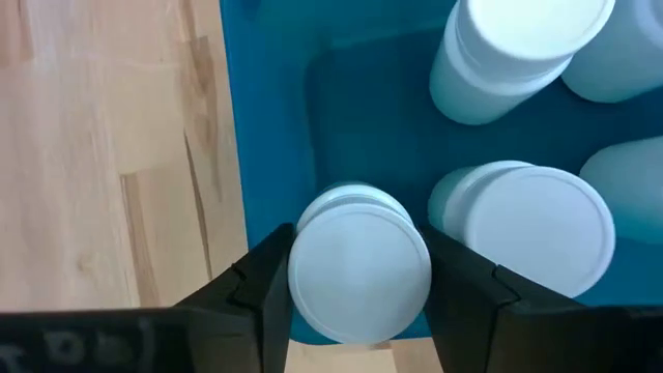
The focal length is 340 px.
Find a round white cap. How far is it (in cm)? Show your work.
Location: (358, 263)
Edges: (289, 274), (430, 274)
Size in the image = 430 - 289 = 141 px
True size ≈ 3.6 cm
Distance = focal length * true size / size in the image = 340 * 3.6 / 141 = 8.7 cm
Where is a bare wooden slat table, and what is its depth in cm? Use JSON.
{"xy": [104, 145], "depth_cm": 19.3}
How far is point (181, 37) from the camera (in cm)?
18.6
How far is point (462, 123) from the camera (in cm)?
16.5
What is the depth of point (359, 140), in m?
0.17
